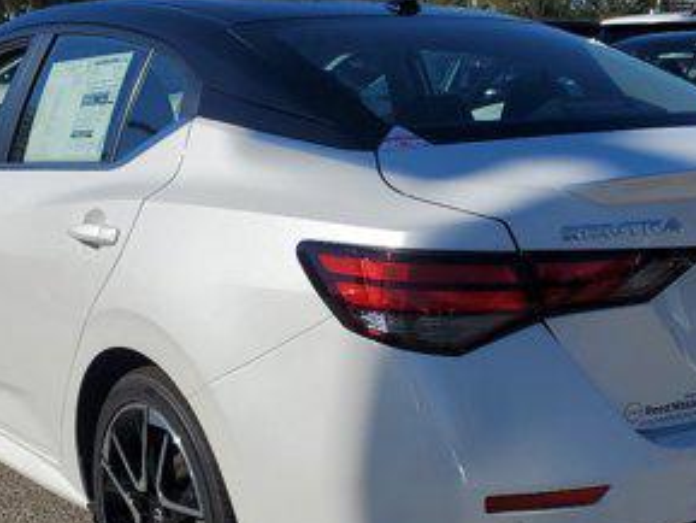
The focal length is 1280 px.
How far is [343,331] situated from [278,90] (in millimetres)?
756

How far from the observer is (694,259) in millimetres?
2489

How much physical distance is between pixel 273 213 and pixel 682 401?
90 cm

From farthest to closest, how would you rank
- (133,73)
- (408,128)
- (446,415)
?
(133,73), (408,128), (446,415)

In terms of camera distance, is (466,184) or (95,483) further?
(95,483)

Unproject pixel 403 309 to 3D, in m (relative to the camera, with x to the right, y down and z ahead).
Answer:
(0.10, 0.09, 2.33)

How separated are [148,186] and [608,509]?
1.33 meters

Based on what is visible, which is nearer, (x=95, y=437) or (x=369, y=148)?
(x=369, y=148)

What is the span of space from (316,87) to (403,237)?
0.68m

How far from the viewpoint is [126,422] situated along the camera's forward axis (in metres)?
3.03

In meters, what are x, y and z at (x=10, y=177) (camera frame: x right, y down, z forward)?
(-0.94, -0.23, 3.62)

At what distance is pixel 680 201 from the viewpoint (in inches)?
97.5

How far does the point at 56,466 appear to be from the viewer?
135 inches

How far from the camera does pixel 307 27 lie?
10.9 feet

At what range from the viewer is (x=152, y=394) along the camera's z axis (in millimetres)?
2893

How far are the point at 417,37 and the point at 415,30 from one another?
74 millimetres

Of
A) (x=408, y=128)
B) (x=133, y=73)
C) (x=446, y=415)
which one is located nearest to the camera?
(x=446, y=415)

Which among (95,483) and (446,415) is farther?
(95,483)

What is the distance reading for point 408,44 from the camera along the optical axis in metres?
3.34

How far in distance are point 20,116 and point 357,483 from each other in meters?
1.90

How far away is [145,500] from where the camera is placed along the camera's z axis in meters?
3.03

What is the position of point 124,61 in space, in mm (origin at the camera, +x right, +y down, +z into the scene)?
(-582, -517, 3389)

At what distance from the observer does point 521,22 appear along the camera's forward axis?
3.84m
